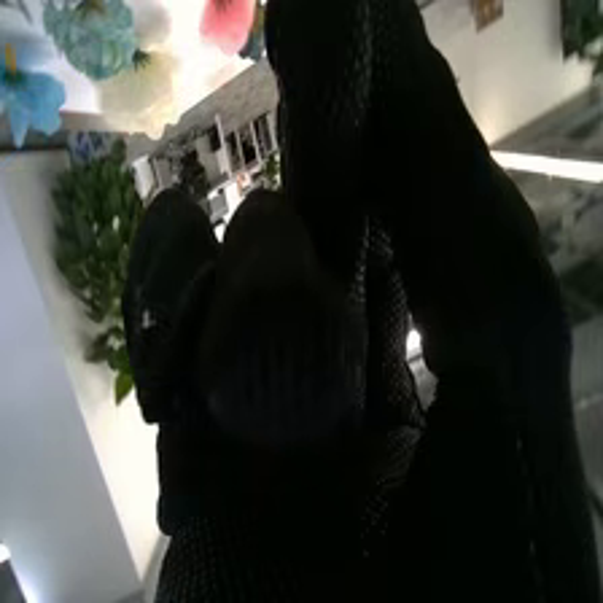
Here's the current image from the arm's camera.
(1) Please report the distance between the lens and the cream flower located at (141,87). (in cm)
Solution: The camera is 23.7 cm from the cream flower located at (141,87).
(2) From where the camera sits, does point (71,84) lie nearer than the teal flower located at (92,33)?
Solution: No.
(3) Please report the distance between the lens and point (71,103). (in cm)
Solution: Approximately 24.7 cm.
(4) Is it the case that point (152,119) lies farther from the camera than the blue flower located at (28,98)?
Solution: Yes.
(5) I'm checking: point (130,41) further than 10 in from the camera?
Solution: No.
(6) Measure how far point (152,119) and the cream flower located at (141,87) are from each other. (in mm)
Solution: Around 15 mm, point to point.
